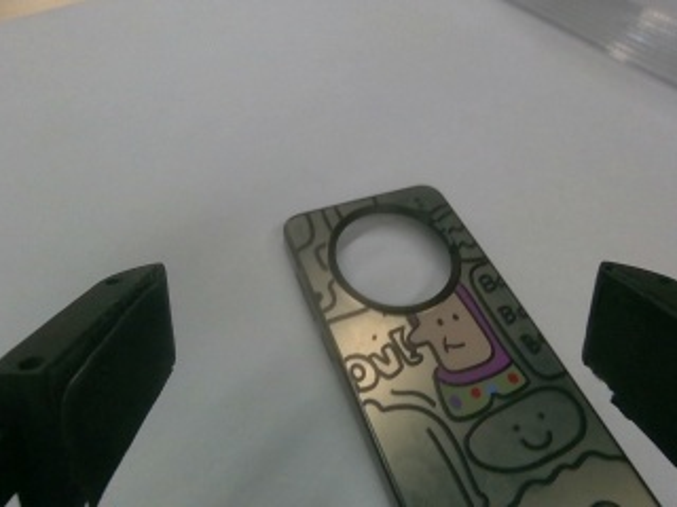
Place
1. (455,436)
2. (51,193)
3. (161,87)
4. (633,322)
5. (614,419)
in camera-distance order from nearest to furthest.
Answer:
(633,322) → (455,436) → (614,419) → (51,193) → (161,87)

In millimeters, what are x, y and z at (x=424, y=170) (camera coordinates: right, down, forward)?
(46, -45, 246)

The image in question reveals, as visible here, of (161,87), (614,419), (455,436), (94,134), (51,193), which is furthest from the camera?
(161,87)

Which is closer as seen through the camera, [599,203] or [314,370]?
[314,370]

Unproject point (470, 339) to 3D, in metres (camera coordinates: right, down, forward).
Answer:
(0.050, 0.032, 0.174)

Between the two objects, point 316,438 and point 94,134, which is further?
point 94,134

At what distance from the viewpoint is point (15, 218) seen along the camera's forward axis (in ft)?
0.674

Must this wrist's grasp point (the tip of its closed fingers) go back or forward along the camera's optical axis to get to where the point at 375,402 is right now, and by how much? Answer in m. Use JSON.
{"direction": "forward", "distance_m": 0.043}

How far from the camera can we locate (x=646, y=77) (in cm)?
32.0

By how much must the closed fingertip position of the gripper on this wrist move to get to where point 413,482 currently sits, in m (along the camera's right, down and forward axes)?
(0.016, 0.064, 0.029)

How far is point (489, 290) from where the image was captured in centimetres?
18.9

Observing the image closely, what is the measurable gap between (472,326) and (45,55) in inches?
11.61

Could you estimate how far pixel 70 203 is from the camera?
0.699 feet

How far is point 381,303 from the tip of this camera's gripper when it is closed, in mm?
83

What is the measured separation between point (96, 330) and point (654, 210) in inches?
10.61

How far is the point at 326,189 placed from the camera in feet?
0.761

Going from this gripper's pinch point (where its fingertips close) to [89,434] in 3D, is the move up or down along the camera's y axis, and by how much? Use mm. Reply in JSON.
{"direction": "down", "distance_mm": 18}

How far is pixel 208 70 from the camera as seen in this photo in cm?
28.3

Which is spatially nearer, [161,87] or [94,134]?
[94,134]

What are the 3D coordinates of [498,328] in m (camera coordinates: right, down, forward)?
(0.062, 0.029, 0.178)

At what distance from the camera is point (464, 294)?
186mm

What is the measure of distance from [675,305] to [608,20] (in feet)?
1.277

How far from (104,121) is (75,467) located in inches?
9.18

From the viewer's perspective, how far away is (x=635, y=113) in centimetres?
29.4

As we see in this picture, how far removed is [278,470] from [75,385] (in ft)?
0.358

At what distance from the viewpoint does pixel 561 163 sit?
10.17 inches

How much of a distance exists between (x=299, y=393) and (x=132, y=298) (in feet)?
0.346
